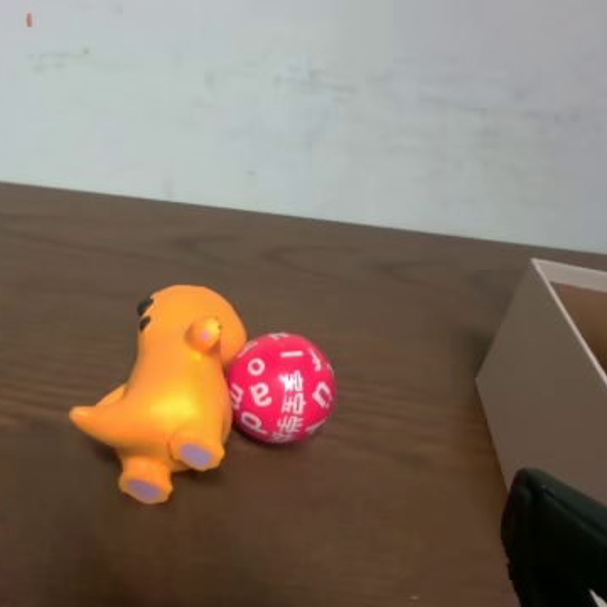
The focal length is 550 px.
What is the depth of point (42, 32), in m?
0.520
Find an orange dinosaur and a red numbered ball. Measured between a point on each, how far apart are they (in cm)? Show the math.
Orange dinosaur: pixel (161, 418), depth ≈ 25.3 cm
Red numbered ball: pixel (282, 380), depth ≈ 29.1 cm
Gap across the image ≈ 6.1 cm
Depth gap = 29.1 - 25.3 = 3.8 cm
Total distance = √(gap across the image² + depth gap²) = √(6.1² + 3.8²) = 7.2 cm
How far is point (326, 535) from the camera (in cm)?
27.9
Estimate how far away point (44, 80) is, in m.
0.543
